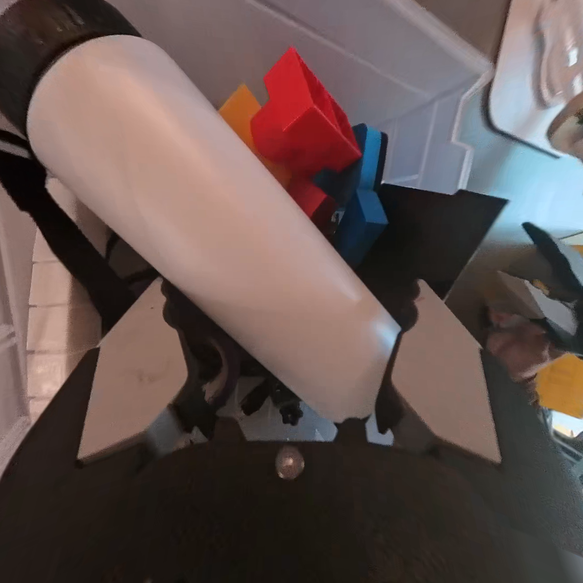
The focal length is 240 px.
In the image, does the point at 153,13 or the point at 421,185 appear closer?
the point at 153,13

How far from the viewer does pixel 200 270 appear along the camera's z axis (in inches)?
4.04

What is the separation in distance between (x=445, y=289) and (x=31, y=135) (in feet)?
0.621

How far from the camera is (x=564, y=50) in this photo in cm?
26.0

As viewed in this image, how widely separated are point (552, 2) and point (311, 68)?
323 millimetres

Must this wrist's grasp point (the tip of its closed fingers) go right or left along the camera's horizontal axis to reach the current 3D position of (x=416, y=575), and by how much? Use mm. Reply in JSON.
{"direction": "right", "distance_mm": 19}

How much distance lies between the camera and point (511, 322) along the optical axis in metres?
0.331

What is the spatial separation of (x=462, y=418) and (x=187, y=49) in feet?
0.601

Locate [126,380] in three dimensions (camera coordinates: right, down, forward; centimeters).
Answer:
(-4.7, 2.6, 7.0)

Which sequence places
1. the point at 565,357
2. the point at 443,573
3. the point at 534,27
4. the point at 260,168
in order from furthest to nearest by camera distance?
the point at 565,357 > the point at 534,27 > the point at 260,168 > the point at 443,573

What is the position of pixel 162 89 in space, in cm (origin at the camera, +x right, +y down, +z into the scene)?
(-4.6, -7.3, 8.8)

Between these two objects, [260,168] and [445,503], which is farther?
[260,168]

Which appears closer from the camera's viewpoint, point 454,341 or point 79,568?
point 79,568

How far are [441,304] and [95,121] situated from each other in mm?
146

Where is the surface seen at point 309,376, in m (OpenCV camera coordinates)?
(0.009, 0.042, 0.119)

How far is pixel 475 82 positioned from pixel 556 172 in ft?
1.258

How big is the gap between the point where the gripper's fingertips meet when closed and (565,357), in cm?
52.2

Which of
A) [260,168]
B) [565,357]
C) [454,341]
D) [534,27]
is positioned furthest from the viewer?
[565,357]

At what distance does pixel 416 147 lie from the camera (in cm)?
14.9

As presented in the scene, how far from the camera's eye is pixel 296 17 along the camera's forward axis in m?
0.104

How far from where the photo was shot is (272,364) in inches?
4.89

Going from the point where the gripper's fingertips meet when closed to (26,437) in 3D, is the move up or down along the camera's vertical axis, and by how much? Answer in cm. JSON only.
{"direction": "down", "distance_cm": 4.9}

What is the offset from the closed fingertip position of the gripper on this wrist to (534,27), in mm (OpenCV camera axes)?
(259, -267, 108)

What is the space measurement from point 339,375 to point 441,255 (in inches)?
3.34

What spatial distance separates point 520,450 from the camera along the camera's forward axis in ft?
0.182

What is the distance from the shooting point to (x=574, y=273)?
10.34 inches

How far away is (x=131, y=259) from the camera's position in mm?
158
